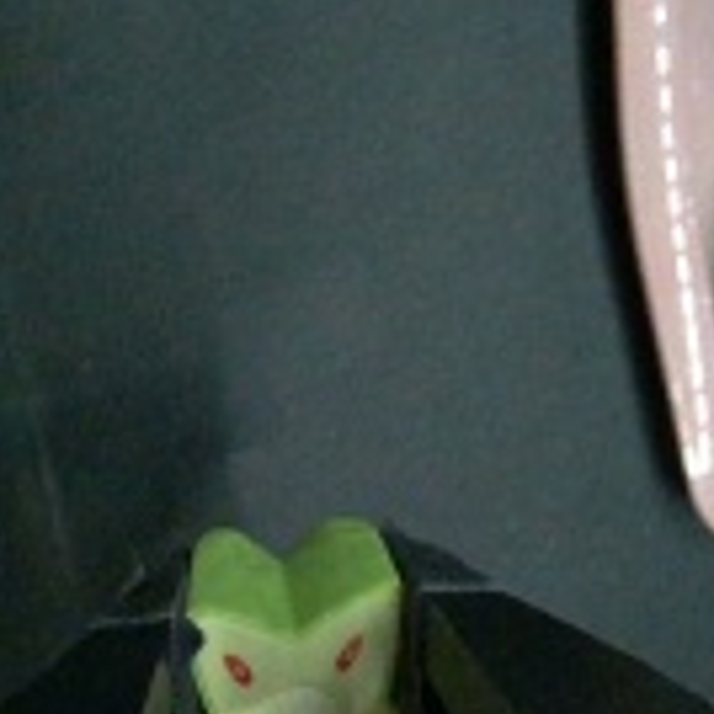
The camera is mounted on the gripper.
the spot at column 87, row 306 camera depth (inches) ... 7.2
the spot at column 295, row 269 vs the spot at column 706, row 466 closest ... spot at column 295, row 269
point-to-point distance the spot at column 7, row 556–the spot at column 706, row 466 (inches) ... 6.8
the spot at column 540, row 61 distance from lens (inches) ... 8.0
